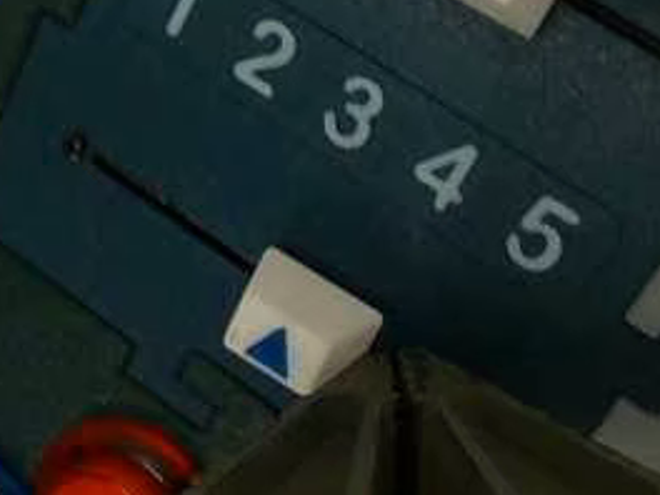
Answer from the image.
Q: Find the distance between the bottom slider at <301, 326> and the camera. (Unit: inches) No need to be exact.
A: Approximately 5 inches
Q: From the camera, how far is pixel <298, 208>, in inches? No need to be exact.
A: Approximately 6 inches
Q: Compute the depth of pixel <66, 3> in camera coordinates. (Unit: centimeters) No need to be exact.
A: Approximately 15 centimeters
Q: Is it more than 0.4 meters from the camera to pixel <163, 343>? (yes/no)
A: No
